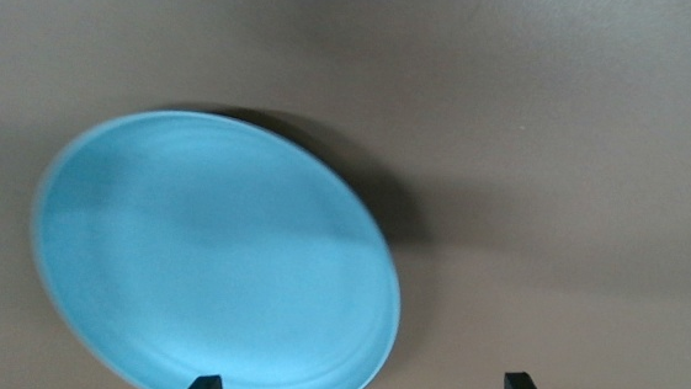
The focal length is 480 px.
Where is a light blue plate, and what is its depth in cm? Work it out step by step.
Pixel: (217, 266)
Endpoints: (43, 180), (389, 353)
Apparent size = sqrt((389 - 43)**2 + (353 - 180)**2) = 387 px
Real size ~ 20.6 cm
Depth = focal length * real size / apparent size = 480 * 20.6 / 387 = 25.6 cm
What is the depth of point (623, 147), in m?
0.23
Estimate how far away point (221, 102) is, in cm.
24.3
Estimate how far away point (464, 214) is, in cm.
25.5
